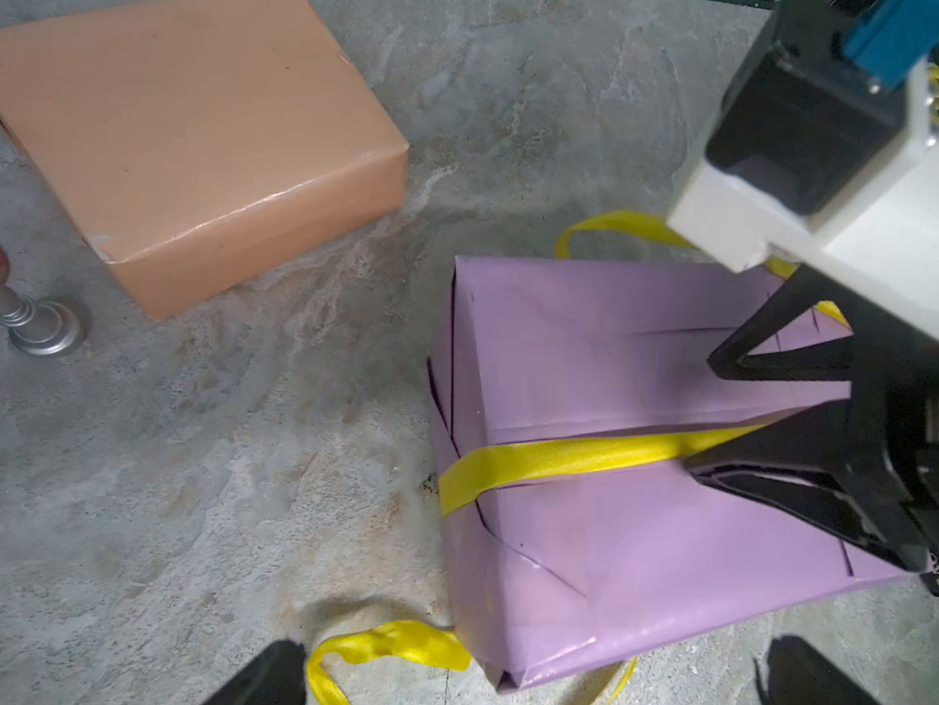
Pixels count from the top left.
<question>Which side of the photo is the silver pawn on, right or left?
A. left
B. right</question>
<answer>A.</answer>
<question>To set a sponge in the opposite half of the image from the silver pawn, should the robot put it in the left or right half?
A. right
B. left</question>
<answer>A.</answer>
